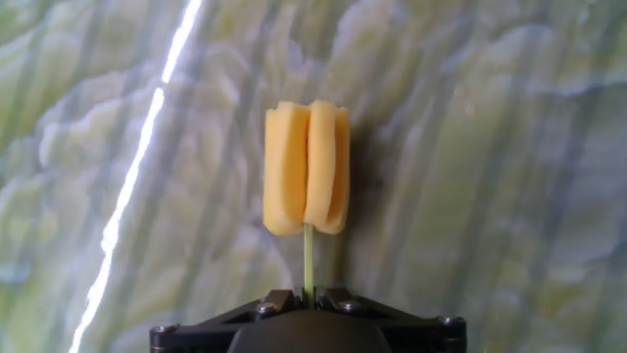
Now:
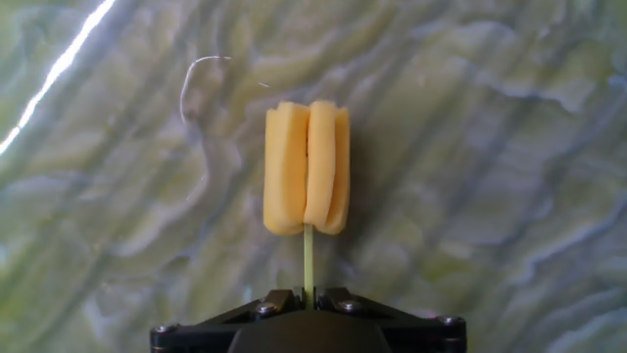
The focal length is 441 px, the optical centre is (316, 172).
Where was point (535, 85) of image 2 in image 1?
[592, 75]
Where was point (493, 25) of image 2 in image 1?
[527, 28]
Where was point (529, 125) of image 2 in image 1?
[600, 117]
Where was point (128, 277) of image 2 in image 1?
out of view
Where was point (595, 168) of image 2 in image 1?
out of view
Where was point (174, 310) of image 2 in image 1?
out of view
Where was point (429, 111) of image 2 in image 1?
[487, 136]
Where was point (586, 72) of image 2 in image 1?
out of view
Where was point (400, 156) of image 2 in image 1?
[471, 190]
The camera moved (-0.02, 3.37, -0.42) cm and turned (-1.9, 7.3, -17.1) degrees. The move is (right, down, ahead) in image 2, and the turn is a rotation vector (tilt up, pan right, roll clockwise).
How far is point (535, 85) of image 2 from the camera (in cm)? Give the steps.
Match in image 1: (592, 75)
Lens distortion: small
Corrected for the turn = (592, 75) rotated by (1.9, -7.3, 17.1) degrees = (538, 139)
Shift in y = 139 - 85 = 54 px
Pixels from centre = 139 - 172 = -33 px
Depth = (focal length * move down - pixels from centre * move ahead) / shift = (441 * 3.37 - (-33) * (-0.42)) / 54 = (1486.17 - 13.86) / 54 = 1472.31 / 54 = 27.3 cm
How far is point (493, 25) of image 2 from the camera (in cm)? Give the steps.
Match in image 1: (527, 28)
Lens distortion: small
Corrected for the turn = (527, 28) rotated by (1.9, -7.3, 17.1) degrees = (497, 78)
Shift in y = 78 - 25 = 53 px
Pixels from centre = 78 - 172 = -94 px
Depth = (focal length * move down - pixels from centre * move ahead) / shift = (441 * 3.37 - (-94) * (-0.42)) / 53 = (1486.17 - 39.48) / 53 = 1446.69 / 53 = 27.3 cm
